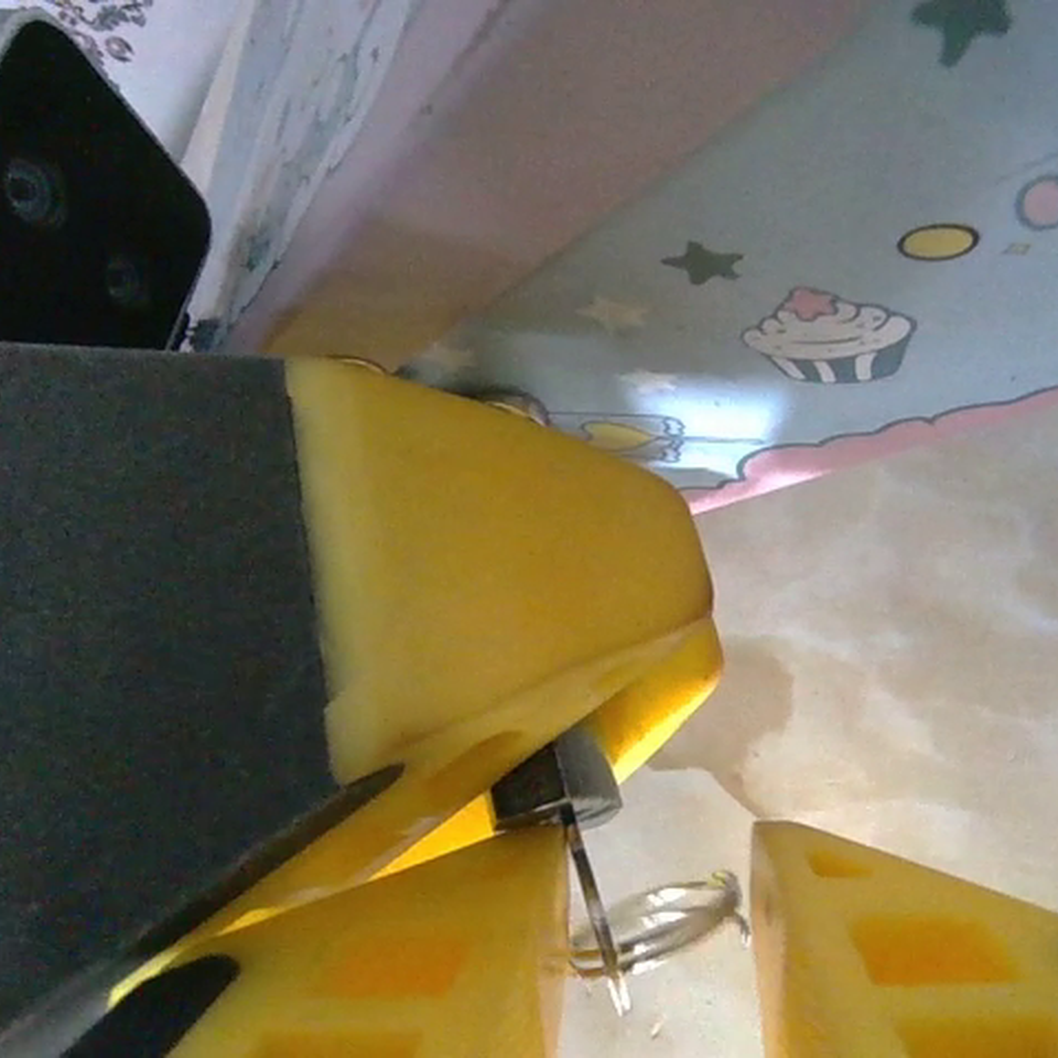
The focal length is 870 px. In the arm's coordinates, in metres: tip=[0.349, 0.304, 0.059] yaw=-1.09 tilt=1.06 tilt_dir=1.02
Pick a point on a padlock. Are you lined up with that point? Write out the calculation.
Padlock: at (549, 781)
Where the gripper would land, going straight down: (660, 866)
Offset right in the image ≈ -0.003 m
Offset up in the image ≈ 0.008 m
Image right, in the arm's axes = (cos(yaw), sin(yaw)) = (cos(-1.09), sin(-1.09)) = (0.462, -0.887)
Image up, in the arm's axes = (-sin(yaw), cos(yaw)) = (0.887, 0.462)
Move = offset right * image right + offset up * image up = -0.003 * (0.462, -0.887) + 0.008 * (0.887, 0.462) = (0.006, 0.006) m
Goal = tip + move = (0.349, 0.304) + (0.006, 0.006) = (0.355, 0.310) m
Length of the move = sqrt(0.006^2 + 0.006^2) = 0.008 m
Lined up (within 0.02 m)? 0.008 < 0.02, so yes
